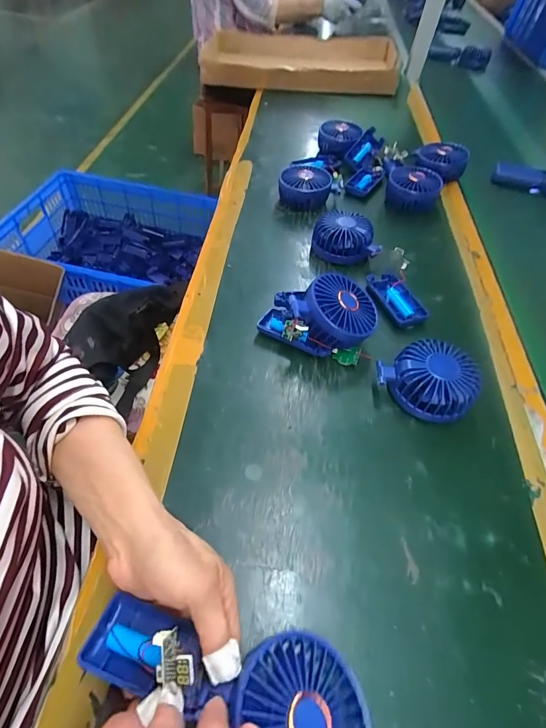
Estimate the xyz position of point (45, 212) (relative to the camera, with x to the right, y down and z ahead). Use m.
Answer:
(-0.818, -0.545, 1.302)

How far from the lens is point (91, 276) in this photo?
1021 mm

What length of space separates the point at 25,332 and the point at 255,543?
0.856 ft

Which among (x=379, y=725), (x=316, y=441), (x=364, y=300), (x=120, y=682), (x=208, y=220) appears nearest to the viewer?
(x=120, y=682)

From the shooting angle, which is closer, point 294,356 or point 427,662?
point 427,662

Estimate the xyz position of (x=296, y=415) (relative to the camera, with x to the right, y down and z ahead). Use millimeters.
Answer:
(24, 54, 404)

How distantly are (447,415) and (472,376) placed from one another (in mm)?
49

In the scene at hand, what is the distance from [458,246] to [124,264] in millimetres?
1021

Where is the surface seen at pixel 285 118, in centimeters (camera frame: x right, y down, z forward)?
(2.9, -61.0, 92.3)

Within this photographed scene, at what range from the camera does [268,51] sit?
1.23 metres

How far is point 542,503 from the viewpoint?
365 millimetres

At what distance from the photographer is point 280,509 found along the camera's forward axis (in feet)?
1.14

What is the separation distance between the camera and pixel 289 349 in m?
0.46

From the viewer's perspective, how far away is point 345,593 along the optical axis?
316 millimetres

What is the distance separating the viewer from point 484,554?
33.7 cm

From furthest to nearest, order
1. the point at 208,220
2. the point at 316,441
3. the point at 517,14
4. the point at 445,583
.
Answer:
the point at 517,14 > the point at 208,220 > the point at 316,441 > the point at 445,583

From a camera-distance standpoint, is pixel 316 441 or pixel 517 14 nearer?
pixel 316 441

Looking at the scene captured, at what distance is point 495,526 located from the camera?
0.35 m

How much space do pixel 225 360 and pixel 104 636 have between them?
271 mm

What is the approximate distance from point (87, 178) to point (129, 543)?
1418 mm

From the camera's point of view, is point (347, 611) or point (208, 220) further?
point (208, 220)

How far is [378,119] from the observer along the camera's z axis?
95.9 centimetres

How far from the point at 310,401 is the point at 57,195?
1.41 metres
